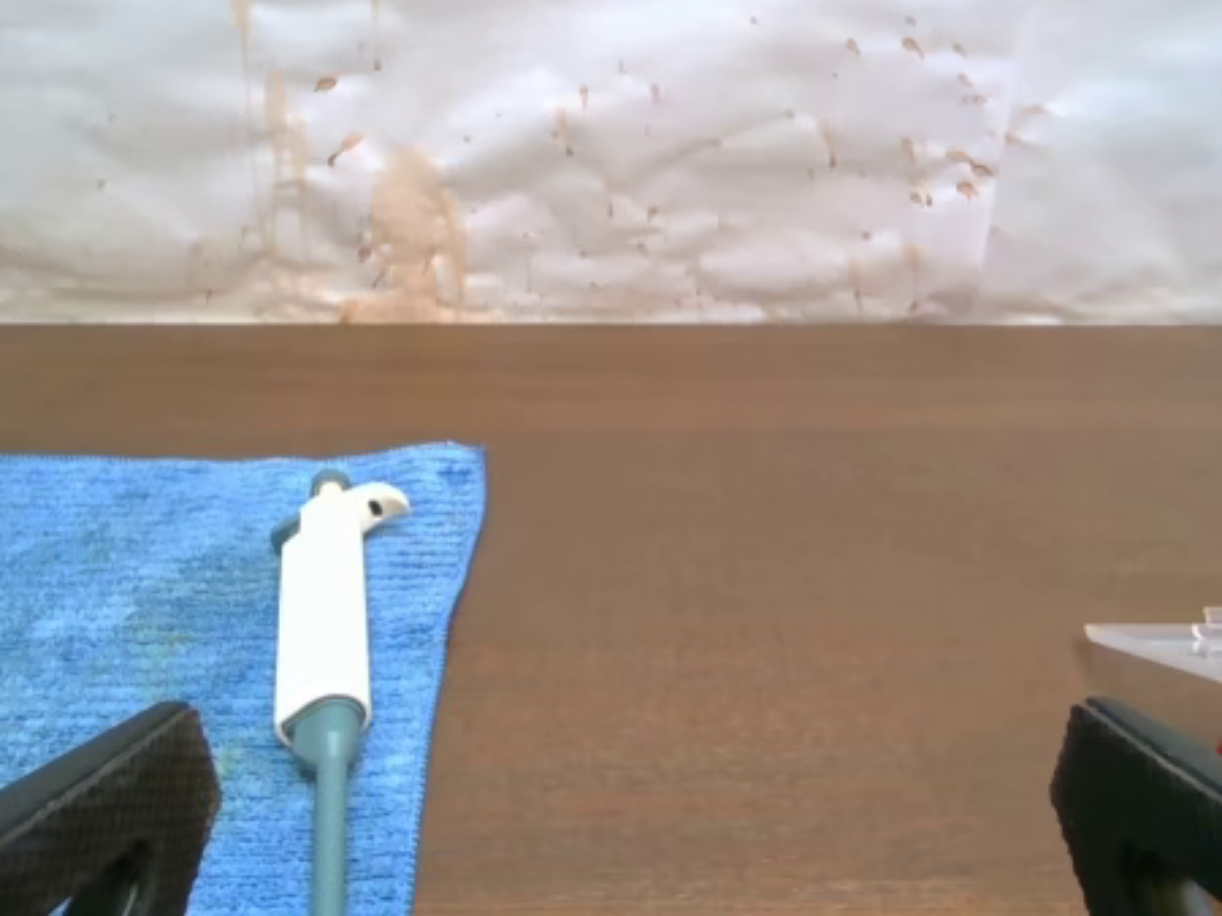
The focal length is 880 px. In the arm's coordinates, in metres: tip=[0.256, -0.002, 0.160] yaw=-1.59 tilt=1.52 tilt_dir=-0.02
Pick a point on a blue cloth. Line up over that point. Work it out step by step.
Blue cloth: pixel (39, 594)
Spot straight below the gripper: below the picture
Gap right in the picture ≈ -0.244 m
Gap up in the picture ≈ 0.194 m
Picture right, in the arm's axes = (cos(yaw), sin(yaw)) = (cos(-1.59), sin(-1.59)) = (-0.019, -1.000)
Picture up, in the arm's axes = (-sin(yaw), cos(yaw)) = (1.000, -0.019)
Move = gap right × picture right + gap up × picture up = -0.244 × (-0.019, -1.000) + 0.194 × (1.000, -0.019) = (0.199, 0.240) m
Goal = tip + move = (0.256, -0.002) + (0.199, 0.240) = (0.455, 0.238) m
Distance to move = √(0.199² + 0.240²) = 0.312 m
Lined up before moving (within 0.02 m)? 0.312 ≥ 0.02, so no
